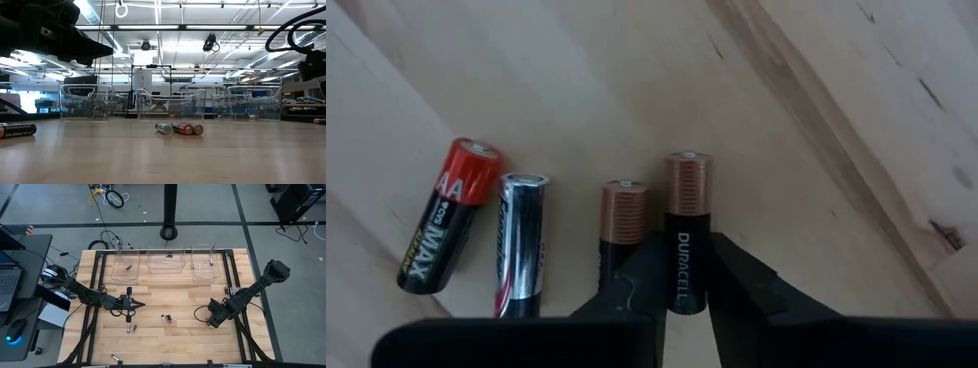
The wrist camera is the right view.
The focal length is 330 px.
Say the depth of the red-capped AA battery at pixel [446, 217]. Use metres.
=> 0.093 metres, roughly.
